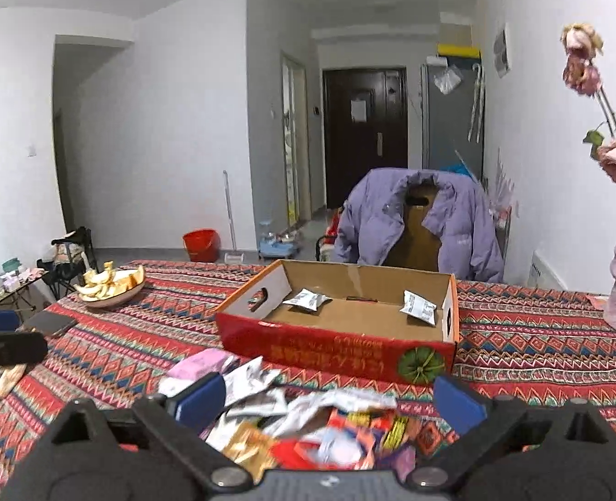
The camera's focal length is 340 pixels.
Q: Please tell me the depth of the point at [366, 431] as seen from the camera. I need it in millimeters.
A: ~264 mm
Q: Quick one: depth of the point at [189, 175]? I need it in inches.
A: ~121.7 in
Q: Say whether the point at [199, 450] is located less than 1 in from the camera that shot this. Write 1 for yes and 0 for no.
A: 0
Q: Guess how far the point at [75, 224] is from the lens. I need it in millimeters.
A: ~3841 mm
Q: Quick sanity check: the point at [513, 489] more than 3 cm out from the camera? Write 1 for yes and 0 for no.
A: 1
